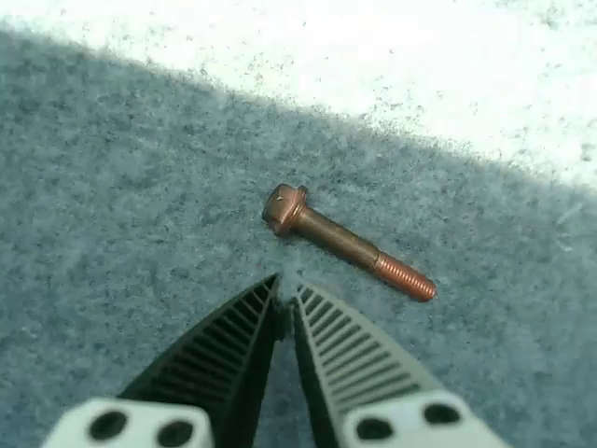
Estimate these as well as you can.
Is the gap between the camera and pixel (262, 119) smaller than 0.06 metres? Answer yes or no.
No.

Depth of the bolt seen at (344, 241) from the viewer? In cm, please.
The camera sees the bolt seen at (344, 241) at a depth of 16 centimetres.

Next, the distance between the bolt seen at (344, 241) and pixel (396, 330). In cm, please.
Straight-line distance, the bolt seen at (344, 241) to pixel (396, 330): 5 centimetres.

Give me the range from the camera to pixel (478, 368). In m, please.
Pixel (478, 368) appears at a camera distance of 0.18 metres.

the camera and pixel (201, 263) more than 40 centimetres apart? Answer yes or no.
No.

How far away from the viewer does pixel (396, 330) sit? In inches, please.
Relative to the camera, pixel (396, 330) sits at a depth of 7 inches.

